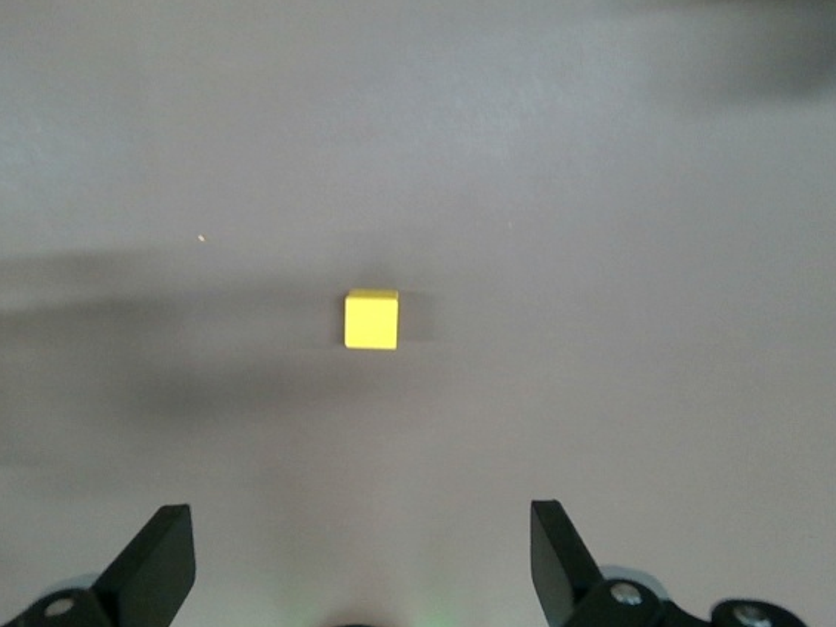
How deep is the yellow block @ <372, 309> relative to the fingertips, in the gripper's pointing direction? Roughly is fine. 38 cm ahead.
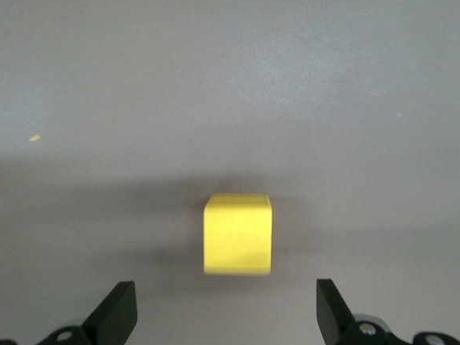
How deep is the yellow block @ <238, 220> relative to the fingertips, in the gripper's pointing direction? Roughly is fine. 3 cm ahead.
